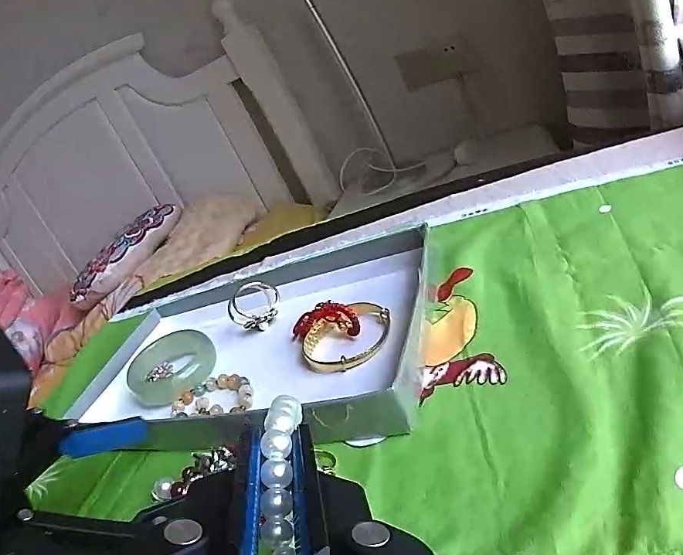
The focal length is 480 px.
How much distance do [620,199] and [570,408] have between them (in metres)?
0.206

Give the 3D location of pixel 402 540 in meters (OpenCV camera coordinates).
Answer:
(0.012, 0.046, 0.075)

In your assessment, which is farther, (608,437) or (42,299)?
(42,299)

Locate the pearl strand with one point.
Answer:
(280, 493)

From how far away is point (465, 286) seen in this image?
317 mm

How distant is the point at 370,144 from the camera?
1.141 meters

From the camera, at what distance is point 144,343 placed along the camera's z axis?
1.440 feet

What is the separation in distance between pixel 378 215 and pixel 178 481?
337 mm

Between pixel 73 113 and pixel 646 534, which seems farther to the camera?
pixel 73 113

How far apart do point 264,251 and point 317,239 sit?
0.078m

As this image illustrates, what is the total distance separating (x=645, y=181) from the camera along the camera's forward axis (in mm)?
326

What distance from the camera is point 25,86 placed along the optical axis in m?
1.262

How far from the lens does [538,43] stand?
3.002 ft

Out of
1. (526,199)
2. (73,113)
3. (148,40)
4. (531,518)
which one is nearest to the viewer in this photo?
(531,518)

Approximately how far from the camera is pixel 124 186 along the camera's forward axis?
135.0 cm

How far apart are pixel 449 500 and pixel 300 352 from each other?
17.1 cm

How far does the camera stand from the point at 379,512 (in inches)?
7.53

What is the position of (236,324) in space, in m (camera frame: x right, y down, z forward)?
(-0.089, 0.039, 0.396)
